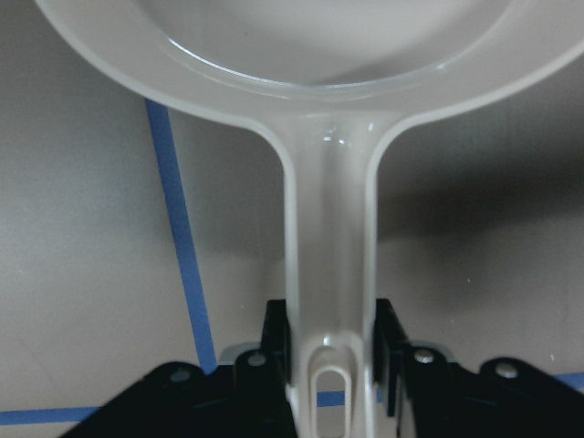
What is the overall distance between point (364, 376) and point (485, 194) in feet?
0.354

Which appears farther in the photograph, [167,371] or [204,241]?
[204,241]

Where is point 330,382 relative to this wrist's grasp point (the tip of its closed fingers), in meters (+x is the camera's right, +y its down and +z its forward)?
(0.005, 0.046, 0.060)

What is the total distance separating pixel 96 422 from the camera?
8.6cm

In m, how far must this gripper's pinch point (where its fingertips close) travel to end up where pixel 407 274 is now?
0.071

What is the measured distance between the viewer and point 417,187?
0.203m

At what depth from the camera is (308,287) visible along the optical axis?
153 mm

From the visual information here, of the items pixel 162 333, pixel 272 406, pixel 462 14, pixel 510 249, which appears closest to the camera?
pixel 272 406

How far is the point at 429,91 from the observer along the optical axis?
176 mm

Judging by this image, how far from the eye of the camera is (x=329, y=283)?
15.5 centimetres

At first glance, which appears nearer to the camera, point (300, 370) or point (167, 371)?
point (167, 371)

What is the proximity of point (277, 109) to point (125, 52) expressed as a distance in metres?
0.067

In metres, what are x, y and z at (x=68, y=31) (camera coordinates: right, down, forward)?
(-0.088, -0.071, 0.162)

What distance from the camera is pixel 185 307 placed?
225mm

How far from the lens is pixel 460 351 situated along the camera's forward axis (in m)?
0.225

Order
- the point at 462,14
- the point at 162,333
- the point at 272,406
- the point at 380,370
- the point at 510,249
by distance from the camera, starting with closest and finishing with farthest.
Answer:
the point at 272,406 < the point at 380,370 < the point at 462,14 < the point at 510,249 < the point at 162,333

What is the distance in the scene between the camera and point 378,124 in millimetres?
149

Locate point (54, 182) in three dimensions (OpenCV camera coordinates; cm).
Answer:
(-12.1, -1.8, 21.0)

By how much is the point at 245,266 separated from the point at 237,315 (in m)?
0.028

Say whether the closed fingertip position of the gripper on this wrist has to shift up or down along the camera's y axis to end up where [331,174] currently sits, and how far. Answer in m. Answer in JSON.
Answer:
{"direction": "up", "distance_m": 0.054}

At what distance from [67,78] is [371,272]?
16.3 centimetres

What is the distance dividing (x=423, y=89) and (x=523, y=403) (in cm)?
12.7

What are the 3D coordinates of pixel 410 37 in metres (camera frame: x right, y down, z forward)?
(0.047, -0.077, 0.182)

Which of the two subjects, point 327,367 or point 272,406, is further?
point 327,367

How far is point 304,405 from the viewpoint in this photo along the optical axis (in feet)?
0.492

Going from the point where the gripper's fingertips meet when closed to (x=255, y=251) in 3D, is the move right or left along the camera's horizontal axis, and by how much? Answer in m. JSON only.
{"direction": "left", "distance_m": 0.034}

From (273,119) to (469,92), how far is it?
0.082 metres
